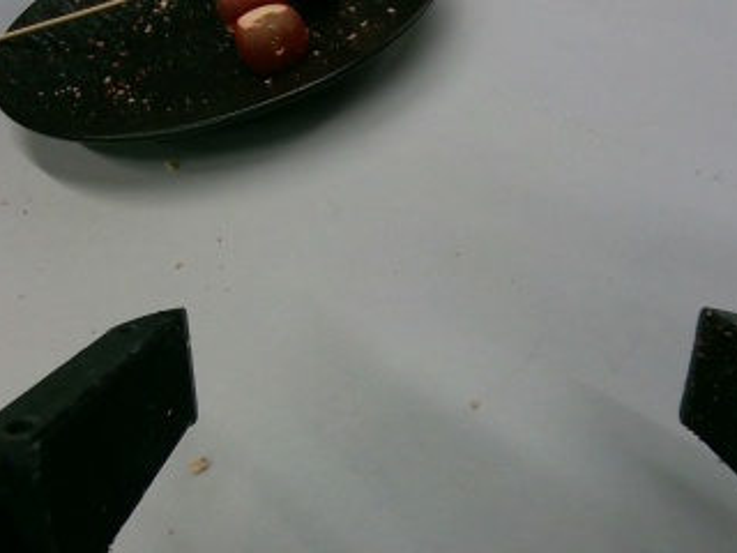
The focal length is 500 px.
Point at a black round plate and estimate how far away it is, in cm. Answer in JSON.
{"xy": [132, 74], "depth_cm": 22.0}
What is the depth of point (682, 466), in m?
0.107
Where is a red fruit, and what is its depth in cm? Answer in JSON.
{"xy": [270, 31], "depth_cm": 19.2}
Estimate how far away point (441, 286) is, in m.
0.143
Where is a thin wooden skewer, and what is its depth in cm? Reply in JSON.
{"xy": [10, 35], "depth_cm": 23.2}
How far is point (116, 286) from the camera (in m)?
0.161
